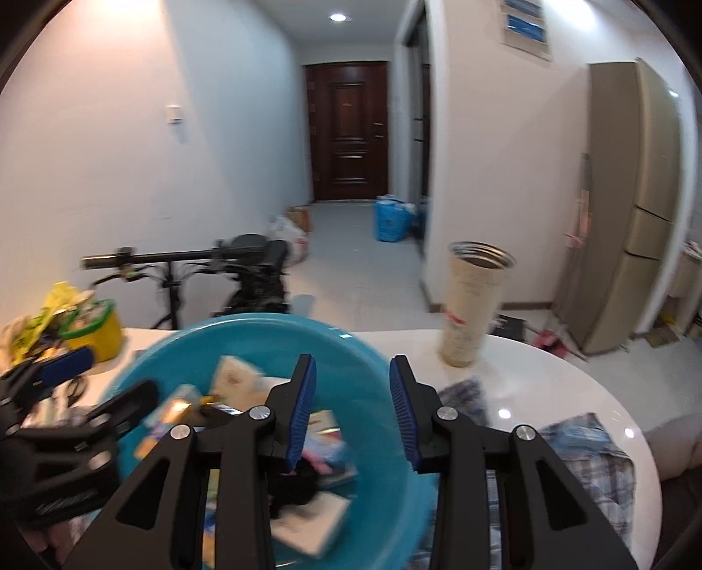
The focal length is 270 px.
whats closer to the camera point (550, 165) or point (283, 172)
point (550, 165)
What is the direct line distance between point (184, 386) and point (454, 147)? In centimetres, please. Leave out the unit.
138.4
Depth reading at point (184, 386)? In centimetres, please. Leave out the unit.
28.0
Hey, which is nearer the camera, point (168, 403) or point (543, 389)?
point (168, 403)
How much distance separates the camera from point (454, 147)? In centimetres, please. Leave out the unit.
111.5
